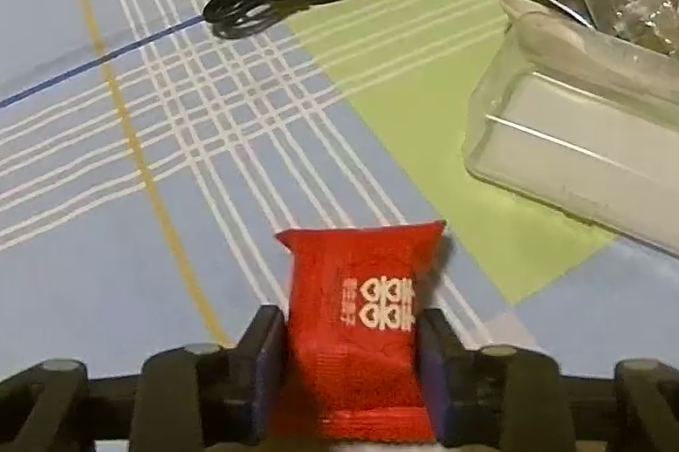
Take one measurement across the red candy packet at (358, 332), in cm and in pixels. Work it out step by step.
Real size ≈ 5.1 cm
Opposite edges: (356, 439), (360, 230)
Size in the image = sqrt((360 - 356)^2 + (439 - 230)^2) = 209 px
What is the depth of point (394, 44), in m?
0.251
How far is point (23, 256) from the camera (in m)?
0.195
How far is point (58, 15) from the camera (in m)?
0.276
